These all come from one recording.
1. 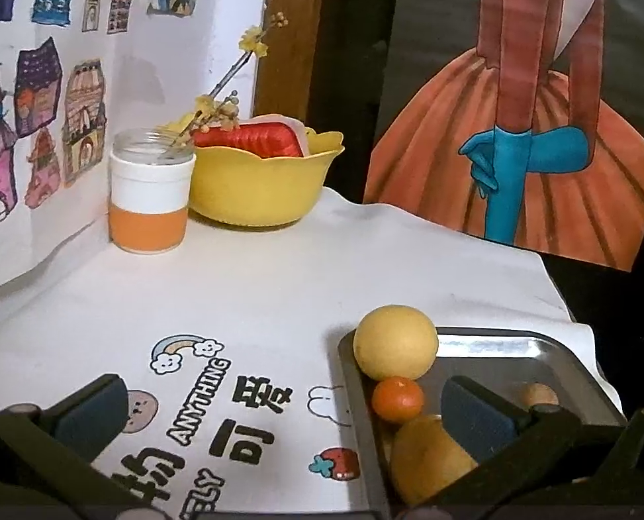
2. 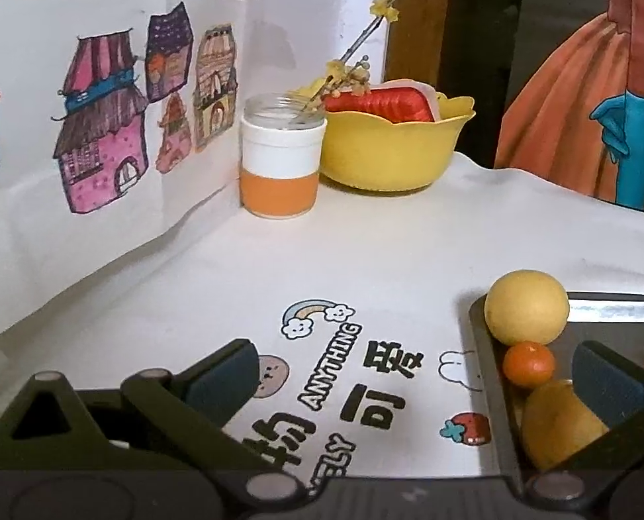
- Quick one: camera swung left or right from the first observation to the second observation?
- Left
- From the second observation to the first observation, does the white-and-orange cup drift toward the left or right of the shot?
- Left
